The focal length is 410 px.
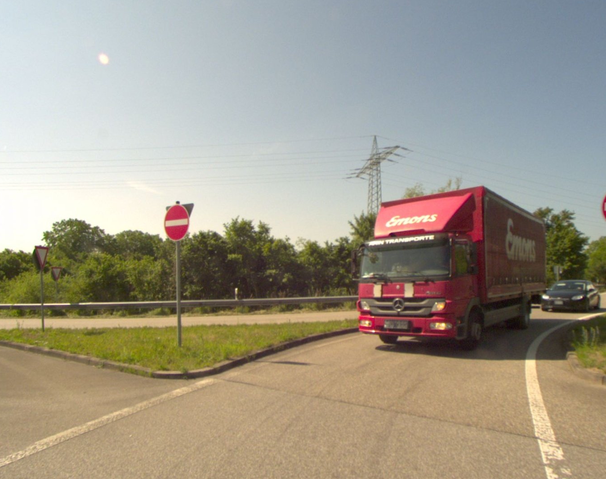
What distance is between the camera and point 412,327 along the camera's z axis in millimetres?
8392

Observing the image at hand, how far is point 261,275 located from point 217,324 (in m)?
11.9

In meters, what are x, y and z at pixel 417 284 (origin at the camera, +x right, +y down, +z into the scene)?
(2.38, 0.96, 8.51)

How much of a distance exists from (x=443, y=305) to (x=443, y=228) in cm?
170

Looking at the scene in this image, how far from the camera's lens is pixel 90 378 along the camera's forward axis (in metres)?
7.04

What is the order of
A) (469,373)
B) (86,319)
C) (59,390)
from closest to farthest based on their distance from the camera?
(59,390) < (469,373) < (86,319)

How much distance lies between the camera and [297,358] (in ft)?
28.8

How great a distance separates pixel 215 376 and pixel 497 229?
744cm

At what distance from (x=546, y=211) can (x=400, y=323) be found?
6292 cm

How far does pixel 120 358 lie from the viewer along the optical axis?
790 centimetres

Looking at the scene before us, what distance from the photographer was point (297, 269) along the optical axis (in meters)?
29.0

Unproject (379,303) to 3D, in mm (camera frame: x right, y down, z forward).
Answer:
(1698, 1427, 8974)

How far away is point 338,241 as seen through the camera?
3337 centimetres

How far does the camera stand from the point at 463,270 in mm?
9207

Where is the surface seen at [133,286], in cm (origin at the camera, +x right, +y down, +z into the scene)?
(-1259, 354, 3002)

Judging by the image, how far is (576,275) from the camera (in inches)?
2278

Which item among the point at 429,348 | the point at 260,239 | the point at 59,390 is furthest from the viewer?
the point at 260,239

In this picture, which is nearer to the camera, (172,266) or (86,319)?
(86,319)

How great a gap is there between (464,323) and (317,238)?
2501 cm

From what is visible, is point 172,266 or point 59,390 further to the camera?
point 172,266

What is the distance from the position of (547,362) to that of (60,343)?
11861mm

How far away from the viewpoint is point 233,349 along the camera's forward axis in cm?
870

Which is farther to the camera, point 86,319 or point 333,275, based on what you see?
point 333,275
